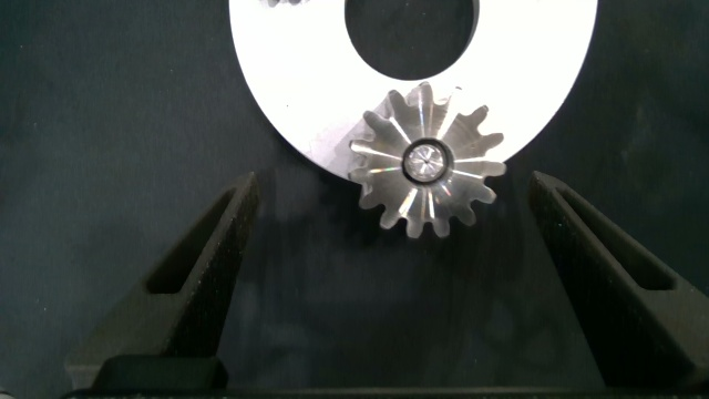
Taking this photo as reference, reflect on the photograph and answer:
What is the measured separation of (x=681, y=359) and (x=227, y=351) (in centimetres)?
16.7

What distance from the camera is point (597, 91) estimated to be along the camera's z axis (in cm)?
14.2

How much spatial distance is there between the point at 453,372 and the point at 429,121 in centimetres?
12.5

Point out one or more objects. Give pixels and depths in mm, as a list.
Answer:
- larger gear [428, 161]: 113 mm

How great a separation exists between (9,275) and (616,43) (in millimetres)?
279

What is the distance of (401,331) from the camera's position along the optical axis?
0.549 feet

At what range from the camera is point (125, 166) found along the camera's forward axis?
0.153 meters

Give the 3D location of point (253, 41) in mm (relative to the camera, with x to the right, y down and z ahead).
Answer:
(-40, -60, 135)

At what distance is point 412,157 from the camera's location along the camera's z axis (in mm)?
113

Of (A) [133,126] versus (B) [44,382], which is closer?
(A) [133,126]

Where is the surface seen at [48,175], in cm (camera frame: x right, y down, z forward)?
(-13.4, -1.1, 15.4)

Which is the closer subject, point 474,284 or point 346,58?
point 346,58

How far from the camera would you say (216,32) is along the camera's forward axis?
5.52 inches

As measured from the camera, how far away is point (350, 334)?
0.168 meters

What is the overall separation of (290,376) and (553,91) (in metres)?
0.170

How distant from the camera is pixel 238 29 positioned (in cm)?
13.4

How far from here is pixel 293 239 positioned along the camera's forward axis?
6.24 inches
